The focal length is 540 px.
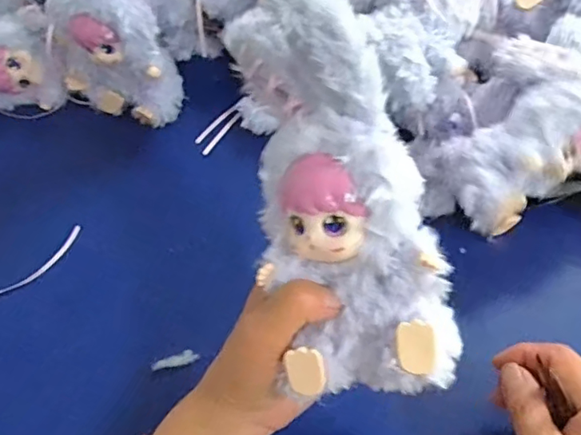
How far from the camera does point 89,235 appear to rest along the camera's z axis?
0.500 metres

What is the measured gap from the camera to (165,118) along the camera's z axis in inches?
22.55

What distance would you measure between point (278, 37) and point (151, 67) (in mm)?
262

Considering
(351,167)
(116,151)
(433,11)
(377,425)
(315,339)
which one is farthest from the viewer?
(116,151)

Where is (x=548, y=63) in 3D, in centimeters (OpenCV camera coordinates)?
(20.3, -12.1, 40.8)

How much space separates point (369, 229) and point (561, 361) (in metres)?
0.148

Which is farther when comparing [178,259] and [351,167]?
[178,259]

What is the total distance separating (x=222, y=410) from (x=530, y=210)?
31.2 cm

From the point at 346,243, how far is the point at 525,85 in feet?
0.819

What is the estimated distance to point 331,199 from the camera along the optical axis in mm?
266

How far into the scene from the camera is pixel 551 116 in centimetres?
38.3

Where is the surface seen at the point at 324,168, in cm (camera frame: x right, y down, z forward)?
(1.8, -2.5, 27.0)

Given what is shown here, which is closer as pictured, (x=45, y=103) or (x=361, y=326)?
(x=361, y=326)

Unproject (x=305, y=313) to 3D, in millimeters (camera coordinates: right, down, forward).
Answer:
(9, 49, 279)

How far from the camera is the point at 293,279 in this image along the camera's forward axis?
0.290 meters

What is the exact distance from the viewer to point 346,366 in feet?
0.945

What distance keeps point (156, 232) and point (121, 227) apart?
0.101 ft

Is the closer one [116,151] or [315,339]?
[315,339]

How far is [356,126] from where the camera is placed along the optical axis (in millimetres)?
265

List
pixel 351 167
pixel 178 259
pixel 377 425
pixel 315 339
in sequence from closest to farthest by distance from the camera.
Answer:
1. pixel 351 167
2. pixel 315 339
3. pixel 377 425
4. pixel 178 259

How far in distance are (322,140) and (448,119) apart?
0.247 m

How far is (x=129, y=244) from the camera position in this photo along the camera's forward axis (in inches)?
19.96

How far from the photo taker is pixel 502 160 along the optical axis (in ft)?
1.302
